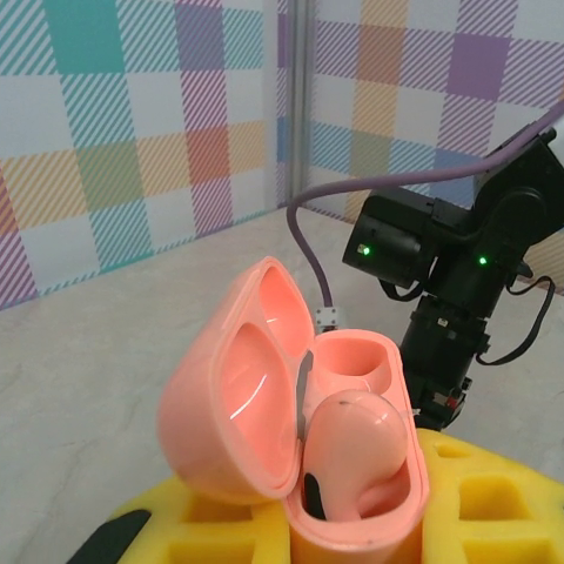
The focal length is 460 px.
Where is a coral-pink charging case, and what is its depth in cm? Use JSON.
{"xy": [226, 420], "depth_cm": 5.3}
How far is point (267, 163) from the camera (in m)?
0.906
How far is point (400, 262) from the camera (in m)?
0.341
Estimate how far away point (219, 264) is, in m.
0.696
